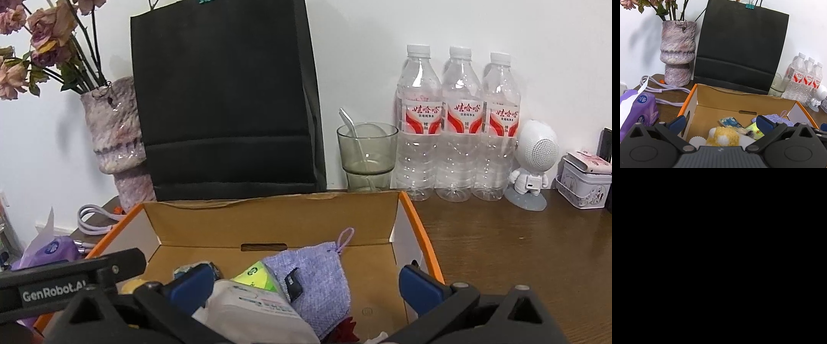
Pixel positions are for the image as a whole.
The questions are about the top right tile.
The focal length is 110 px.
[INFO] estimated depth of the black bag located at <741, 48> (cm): 31.9
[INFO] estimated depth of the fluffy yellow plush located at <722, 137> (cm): 16.9
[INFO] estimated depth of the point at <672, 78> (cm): 37.9
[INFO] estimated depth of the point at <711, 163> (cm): 4.4
